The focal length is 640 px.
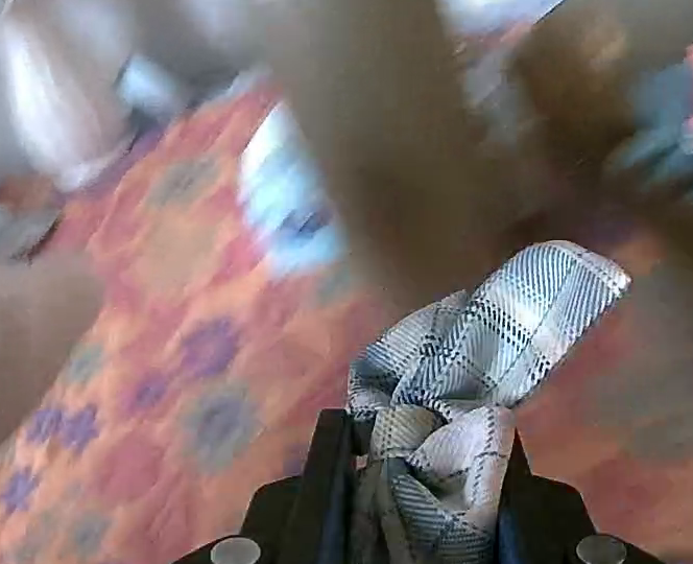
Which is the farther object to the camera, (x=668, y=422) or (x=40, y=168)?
(x=40, y=168)

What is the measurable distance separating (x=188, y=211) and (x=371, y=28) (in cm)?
26.5

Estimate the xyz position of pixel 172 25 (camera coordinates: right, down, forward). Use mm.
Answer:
(-160, -228, 532)

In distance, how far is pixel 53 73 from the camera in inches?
17.07

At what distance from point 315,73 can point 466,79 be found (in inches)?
1.94

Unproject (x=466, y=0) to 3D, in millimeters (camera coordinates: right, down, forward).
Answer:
(101, -246, 516)

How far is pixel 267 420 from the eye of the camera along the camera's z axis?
0.27 m

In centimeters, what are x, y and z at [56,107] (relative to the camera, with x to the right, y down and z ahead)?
(-22.3, -13.0, 44.3)

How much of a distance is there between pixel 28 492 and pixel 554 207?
29.6 cm

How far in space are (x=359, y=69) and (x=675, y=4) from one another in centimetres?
26.5

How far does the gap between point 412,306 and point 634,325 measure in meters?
0.09

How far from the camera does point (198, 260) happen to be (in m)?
0.36

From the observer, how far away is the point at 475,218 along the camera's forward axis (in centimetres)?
22.1

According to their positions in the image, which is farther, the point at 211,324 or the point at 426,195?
the point at 211,324

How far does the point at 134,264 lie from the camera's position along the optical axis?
0.39 metres

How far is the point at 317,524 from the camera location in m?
0.08

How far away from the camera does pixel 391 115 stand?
18.5 centimetres

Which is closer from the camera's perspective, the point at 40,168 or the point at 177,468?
the point at 177,468

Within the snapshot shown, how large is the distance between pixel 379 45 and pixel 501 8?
373 millimetres

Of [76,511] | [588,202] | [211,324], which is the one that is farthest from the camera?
[211,324]

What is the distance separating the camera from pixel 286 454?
0.25 meters

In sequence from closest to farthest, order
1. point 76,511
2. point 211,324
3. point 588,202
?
point 76,511 < point 588,202 < point 211,324

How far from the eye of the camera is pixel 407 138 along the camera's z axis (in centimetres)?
19.1
